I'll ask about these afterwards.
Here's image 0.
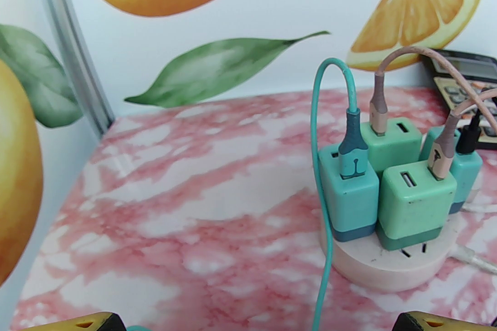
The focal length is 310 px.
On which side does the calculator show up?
Right.
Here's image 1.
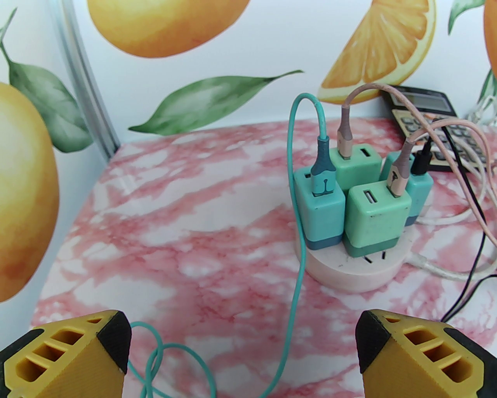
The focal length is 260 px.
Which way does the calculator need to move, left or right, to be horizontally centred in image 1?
Left.
